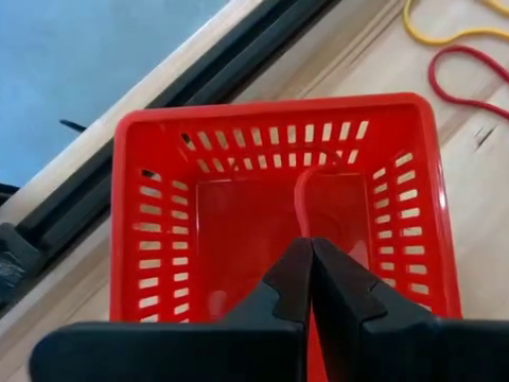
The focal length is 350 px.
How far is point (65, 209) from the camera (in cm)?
16.2
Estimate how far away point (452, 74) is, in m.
0.182
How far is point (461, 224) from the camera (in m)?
0.169
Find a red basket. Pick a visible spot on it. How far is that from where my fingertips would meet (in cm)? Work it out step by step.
Where the fingertips would meet: pixel (312, 254), depth ≈ 11.0 cm
Red basket: pixel (211, 160), depth ≈ 15.3 cm
Forward = object depth − fingertip depth = 15.3 − 11.0 = 4.3 cm
Right of the fingertips ≈ -4.1 cm
Down from the fingertips ≈ -3.4 cm
Straight-line distance = √(forward² + right² + down²) = √(4.3² + (-4.1)² + (-3.4)²) = 6.8 cm
